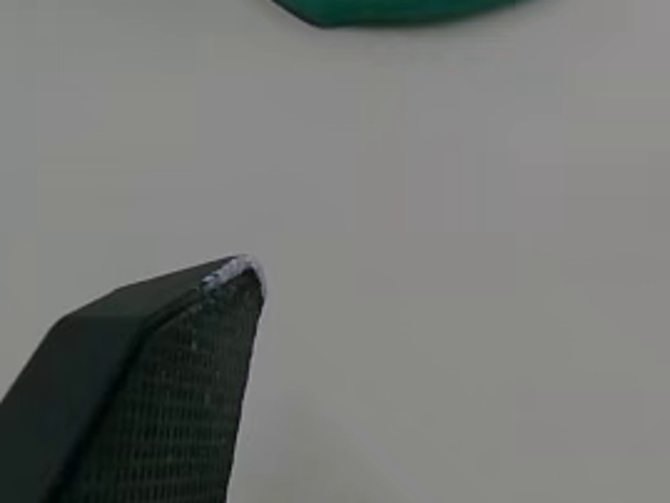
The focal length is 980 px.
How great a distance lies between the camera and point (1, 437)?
0.069 m

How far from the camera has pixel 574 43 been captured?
199 mm

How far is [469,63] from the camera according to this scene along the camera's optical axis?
0.642ft

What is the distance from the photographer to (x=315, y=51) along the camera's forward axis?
0.651ft

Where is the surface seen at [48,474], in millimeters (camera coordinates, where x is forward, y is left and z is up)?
(65, 17, -14)

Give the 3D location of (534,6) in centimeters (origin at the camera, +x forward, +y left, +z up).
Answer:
(20.7, -4.3, 5.3)

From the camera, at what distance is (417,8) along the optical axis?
0.201 m

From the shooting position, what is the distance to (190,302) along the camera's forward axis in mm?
88

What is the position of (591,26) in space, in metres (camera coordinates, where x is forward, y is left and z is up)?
(0.203, -0.055, 0.048)

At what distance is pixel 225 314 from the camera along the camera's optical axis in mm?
96

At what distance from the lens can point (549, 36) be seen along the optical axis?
0.201 meters

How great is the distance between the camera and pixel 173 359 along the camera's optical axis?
8.2 cm
